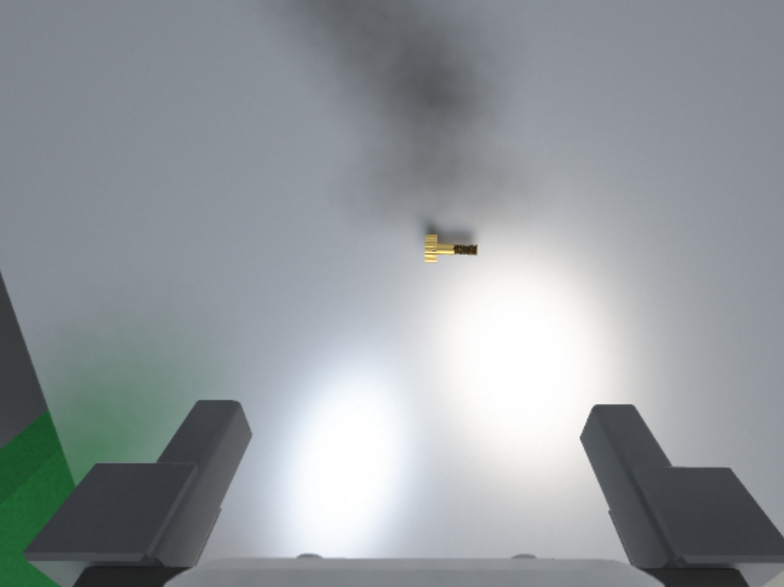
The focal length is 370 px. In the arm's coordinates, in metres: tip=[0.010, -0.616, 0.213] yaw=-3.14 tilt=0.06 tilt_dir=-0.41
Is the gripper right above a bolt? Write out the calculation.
Bolt: pixel (445, 249)
Where the gripper would land: (431, 260)
Error right in the image ≈ 0.007 m
Error up in the image ≈ 0.011 m
Image right, in the arm's axes = (cos(yaw), sin(yaw)) = (cos(-3.14), sin(-3.14)) = (-1.000, -0.002)
Image up, in the arm's axes = (-sin(yaw), cos(yaw)) = (0.002, -1.000)
Move = error right · image right + error up · image up = 0.007 · (-1.000, -0.002) + 0.011 · (0.002, -1.000) = (-0.007, -0.011) m
New position = tip + move = (0.010, -0.616) + (-0.007, -0.011) = (0.003, -0.627) m
Distance to move = √((-0.007)² + (-0.011)²) = 0.013 m
Lined up (within 0.02 m)? 0.013 < 0.02, so yes
